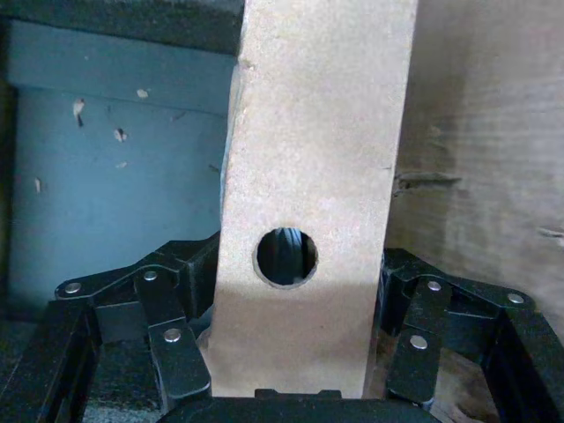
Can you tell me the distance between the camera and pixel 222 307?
4.84 inches

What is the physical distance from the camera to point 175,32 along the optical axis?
0.727 ft

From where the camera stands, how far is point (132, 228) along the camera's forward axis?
27.5 cm

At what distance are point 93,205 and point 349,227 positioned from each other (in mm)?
212

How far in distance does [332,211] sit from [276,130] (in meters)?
0.031

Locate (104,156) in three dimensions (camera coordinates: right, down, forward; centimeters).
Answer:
(-12.4, -3.8, 26.0)

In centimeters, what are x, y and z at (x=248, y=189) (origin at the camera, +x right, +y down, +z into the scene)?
(-1.1, -0.7, 12.1)

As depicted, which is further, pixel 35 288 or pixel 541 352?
pixel 35 288

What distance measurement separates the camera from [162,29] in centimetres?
21.9

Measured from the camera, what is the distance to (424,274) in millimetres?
121

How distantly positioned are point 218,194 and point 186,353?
0.205m

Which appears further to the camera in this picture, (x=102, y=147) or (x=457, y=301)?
(x=102, y=147)

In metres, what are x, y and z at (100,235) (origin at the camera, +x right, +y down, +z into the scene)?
(-0.133, 0.018, 0.272)

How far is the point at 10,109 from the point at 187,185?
14.7 centimetres

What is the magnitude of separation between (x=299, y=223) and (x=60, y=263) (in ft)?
0.751

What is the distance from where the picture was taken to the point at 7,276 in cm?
28.1

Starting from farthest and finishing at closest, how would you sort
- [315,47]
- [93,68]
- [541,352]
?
[93,68]
[315,47]
[541,352]

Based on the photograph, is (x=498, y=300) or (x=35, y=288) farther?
(x=35, y=288)

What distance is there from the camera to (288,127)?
0.120m

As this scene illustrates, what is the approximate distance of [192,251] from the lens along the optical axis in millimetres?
125

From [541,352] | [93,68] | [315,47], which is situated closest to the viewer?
[541,352]

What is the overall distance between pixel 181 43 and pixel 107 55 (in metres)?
0.048

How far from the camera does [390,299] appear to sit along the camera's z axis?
0.124 metres
